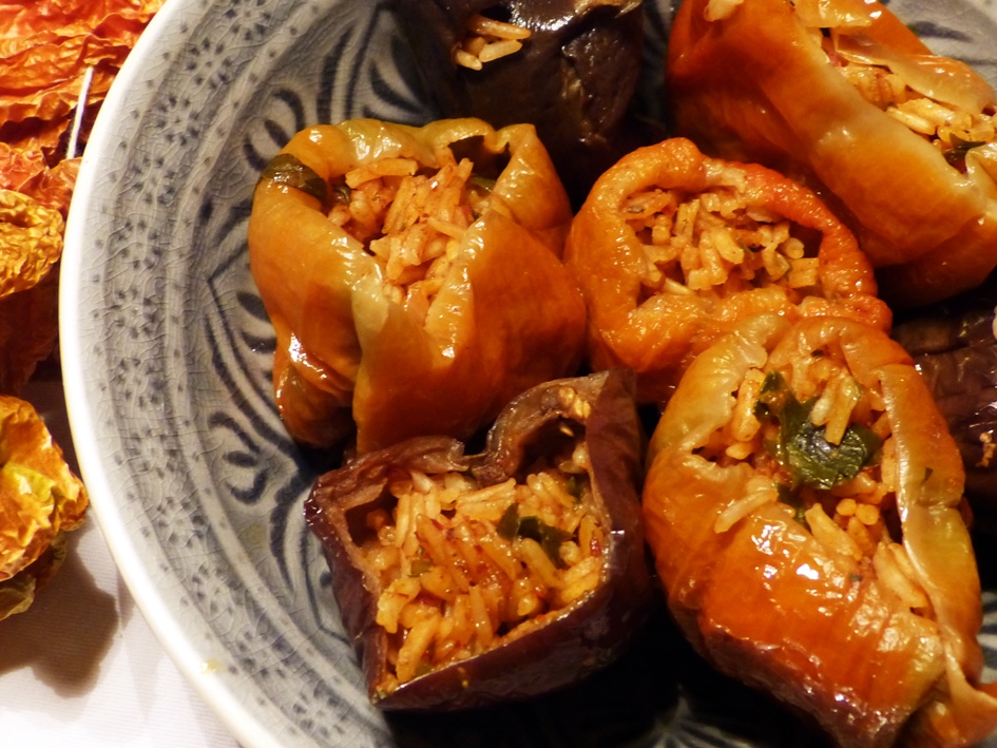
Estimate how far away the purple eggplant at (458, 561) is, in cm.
30.1
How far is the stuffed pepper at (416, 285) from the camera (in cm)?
32.8
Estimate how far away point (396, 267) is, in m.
0.304
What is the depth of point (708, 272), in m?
0.305
